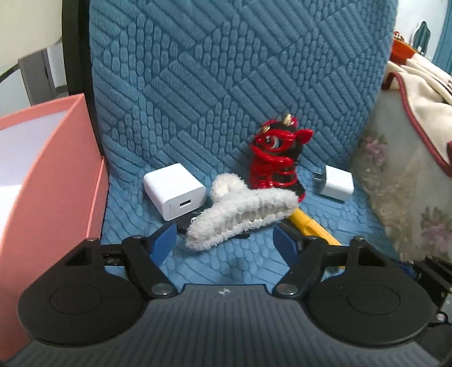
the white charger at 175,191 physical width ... 5.3 centimeters.
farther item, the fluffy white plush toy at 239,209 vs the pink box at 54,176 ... The fluffy white plush toy.
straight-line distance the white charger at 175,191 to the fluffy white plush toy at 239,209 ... 6.6 centimeters.
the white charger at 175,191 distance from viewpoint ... 20.3 centimeters.
